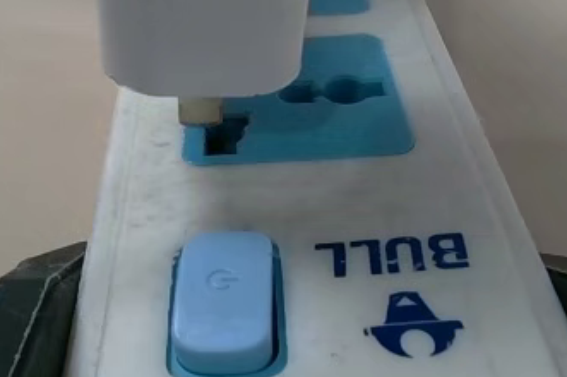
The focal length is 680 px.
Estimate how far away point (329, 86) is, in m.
0.103
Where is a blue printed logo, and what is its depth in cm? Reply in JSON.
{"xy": [406, 312], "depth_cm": 7.1}
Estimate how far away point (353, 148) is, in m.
0.089
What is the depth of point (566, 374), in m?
0.065
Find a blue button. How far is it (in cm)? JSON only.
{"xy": [220, 326], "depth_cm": 6.7}
